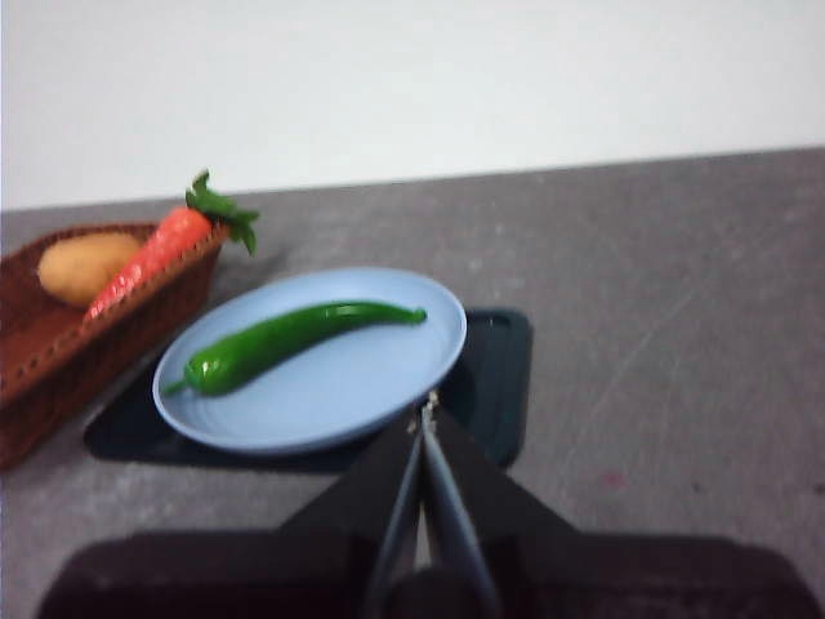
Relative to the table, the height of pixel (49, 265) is 6.2 centimeters.
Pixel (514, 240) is 0.0 centimeters above the table.
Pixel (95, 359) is 3.3 centimeters above the table.
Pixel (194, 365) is 3.1 centimeters above the table.
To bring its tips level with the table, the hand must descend 13.6 centimeters.
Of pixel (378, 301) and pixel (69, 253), pixel (378, 301) is lower.
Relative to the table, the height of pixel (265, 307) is 2.5 centimeters.
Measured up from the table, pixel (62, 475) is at 0.0 centimeters.
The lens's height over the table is 22.3 centimeters.
